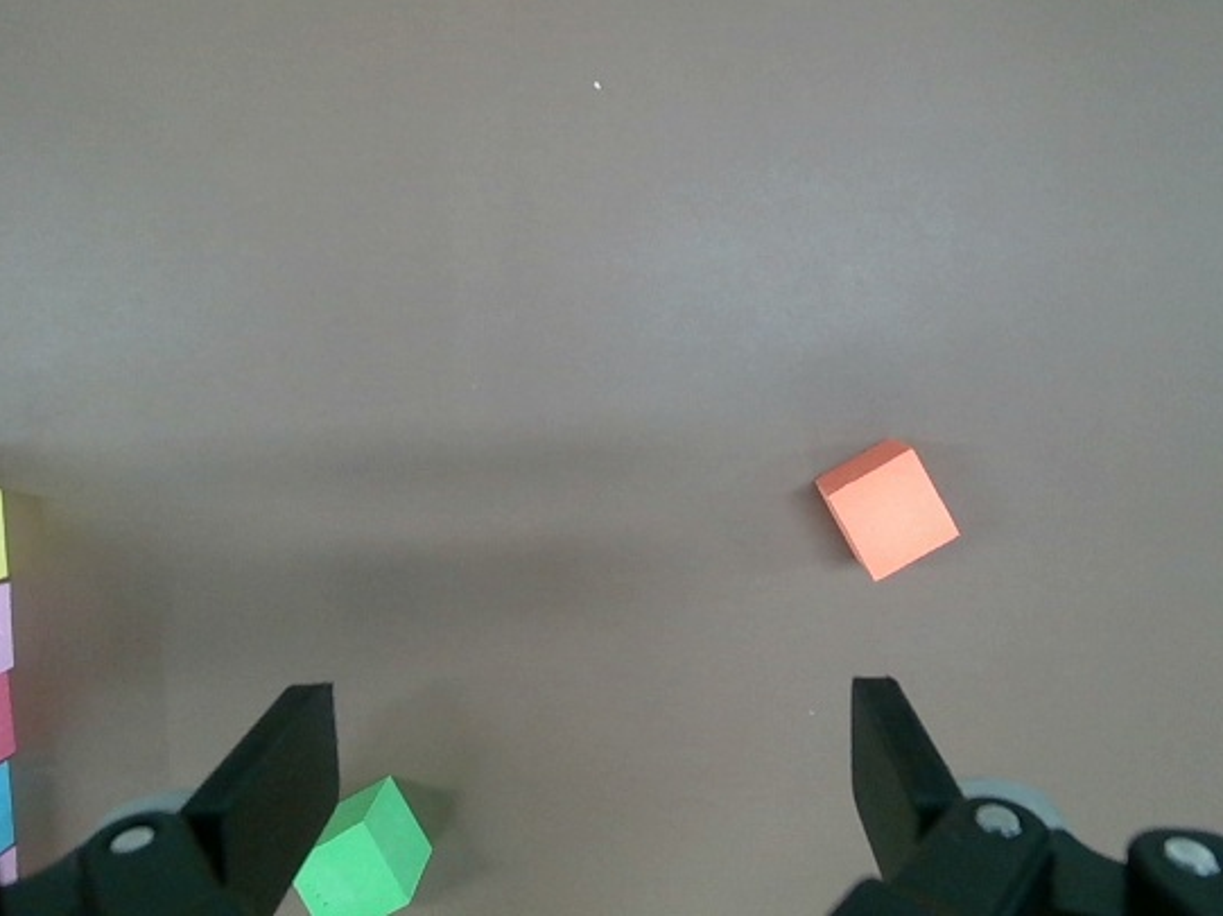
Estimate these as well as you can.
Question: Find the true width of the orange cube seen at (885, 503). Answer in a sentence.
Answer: I'd put it at 2.5 inches.

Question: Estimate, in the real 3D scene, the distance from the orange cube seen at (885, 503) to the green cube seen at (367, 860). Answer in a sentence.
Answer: I get 15.6 inches.

